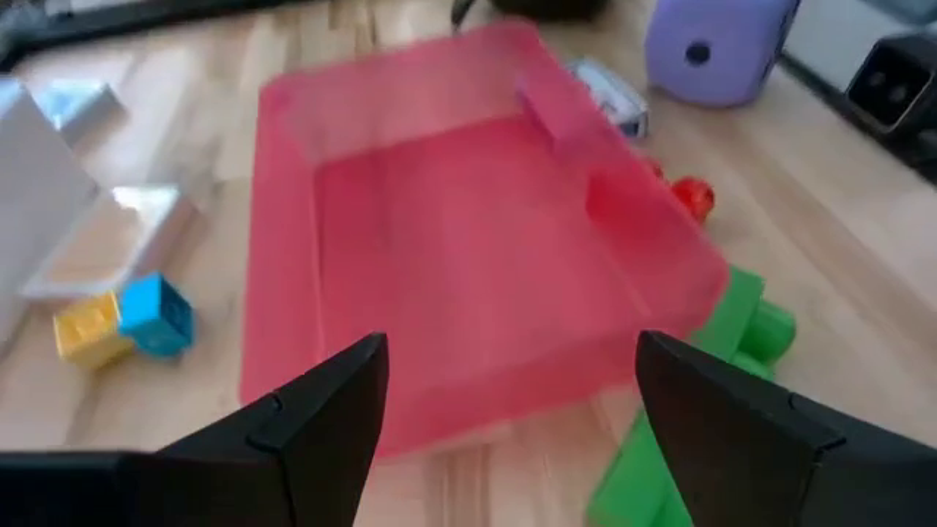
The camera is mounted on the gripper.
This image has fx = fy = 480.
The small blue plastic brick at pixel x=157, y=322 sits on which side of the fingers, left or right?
left
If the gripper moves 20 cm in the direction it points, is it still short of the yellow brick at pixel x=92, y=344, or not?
no
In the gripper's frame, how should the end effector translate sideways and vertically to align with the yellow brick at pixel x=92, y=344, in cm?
21.0 left, 6.7 down
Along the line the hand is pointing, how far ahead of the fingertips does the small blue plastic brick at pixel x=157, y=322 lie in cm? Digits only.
12.0
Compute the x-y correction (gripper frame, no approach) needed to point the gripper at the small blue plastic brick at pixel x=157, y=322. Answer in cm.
17.3 left, 5.4 down
